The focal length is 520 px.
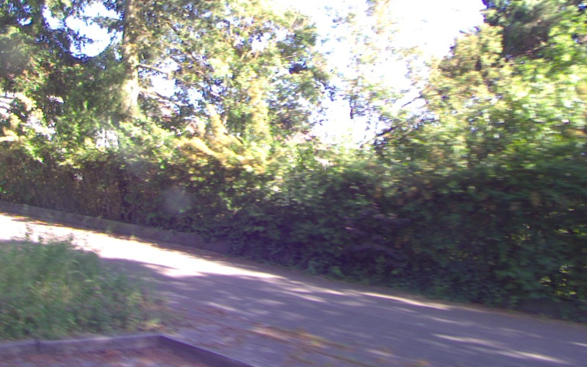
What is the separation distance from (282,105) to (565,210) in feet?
29.4

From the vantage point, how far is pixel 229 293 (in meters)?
6.58

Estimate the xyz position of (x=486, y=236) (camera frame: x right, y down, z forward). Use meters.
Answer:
(2.82, 0.76, 7.97)

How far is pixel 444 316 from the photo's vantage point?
6867 millimetres

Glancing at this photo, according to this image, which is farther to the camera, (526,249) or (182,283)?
(526,249)

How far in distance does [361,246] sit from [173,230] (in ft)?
13.6

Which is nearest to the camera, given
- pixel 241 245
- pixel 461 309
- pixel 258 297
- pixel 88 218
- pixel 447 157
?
pixel 258 297

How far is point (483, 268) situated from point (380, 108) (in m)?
3.37

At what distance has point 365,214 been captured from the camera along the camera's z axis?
8220mm

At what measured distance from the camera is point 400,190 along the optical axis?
27.6 ft

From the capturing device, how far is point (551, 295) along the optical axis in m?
7.70

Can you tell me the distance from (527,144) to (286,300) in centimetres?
408

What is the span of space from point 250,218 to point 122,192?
211 inches

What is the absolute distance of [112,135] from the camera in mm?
12732

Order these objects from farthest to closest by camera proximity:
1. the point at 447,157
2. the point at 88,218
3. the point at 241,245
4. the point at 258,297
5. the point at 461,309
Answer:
the point at 88,218 → the point at 241,245 → the point at 447,157 → the point at 461,309 → the point at 258,297

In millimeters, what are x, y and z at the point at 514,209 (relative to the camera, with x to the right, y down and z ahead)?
(3023, 347, 7536)

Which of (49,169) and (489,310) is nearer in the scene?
(489,310)

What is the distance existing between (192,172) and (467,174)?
192 inches

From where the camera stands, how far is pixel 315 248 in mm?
9213

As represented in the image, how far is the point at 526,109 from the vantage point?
763 centimetres

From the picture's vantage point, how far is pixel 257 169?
961cm

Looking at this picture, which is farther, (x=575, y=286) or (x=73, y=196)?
(x=73, y=196)

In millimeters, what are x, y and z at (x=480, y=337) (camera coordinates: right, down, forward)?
(2056, 1655, 5959)
